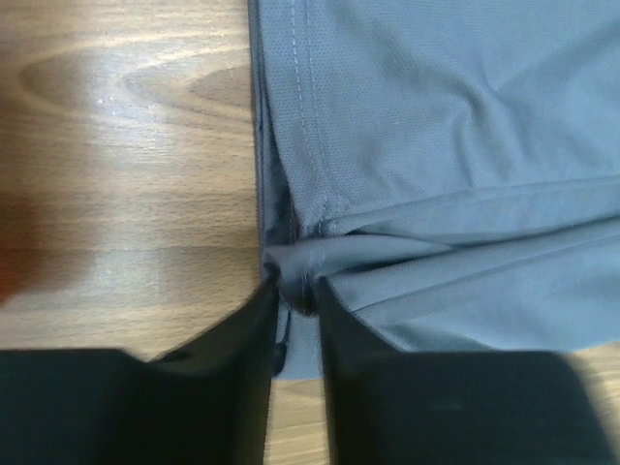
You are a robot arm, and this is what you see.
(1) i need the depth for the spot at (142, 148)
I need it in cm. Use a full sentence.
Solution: The spot at (142, 148) sits 14.9 centimeters from the camera.
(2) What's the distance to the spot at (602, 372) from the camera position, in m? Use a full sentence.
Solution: The distance from the camera to the spot at (602, 372) is 0.253 meters.
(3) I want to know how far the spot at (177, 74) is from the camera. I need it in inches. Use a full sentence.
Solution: Along the camera's viewing axis, the spot at (177, 74) is 5.7 inches out.
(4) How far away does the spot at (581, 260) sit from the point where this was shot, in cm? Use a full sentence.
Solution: The distance between the lens and the spot at (581, 260) is 20.5 centimeters.
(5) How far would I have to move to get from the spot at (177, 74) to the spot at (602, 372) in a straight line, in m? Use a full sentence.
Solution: The spot at (602, 372) lies at a distance from the spot at (177, 74) of about 0.311 meters.
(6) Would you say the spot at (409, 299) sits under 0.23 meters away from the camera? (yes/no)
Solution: yes
